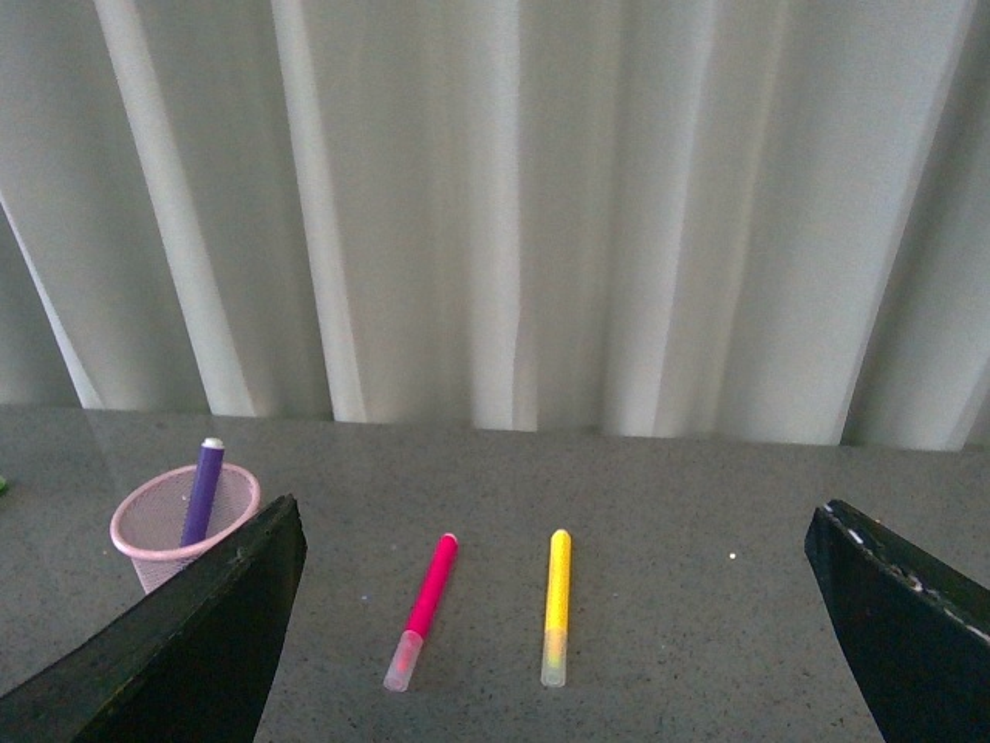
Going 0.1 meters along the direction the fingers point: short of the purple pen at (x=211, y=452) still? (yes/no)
Yes
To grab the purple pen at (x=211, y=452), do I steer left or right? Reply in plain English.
Measured against the claw, the purple pen at (x=211, y=452) lies left.
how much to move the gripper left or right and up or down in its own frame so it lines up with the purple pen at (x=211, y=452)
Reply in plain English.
Aligning the claw with the purple pen at (x=211, y=452) in the gripper frame takes 0.183 meters left and 0.157 meters down.
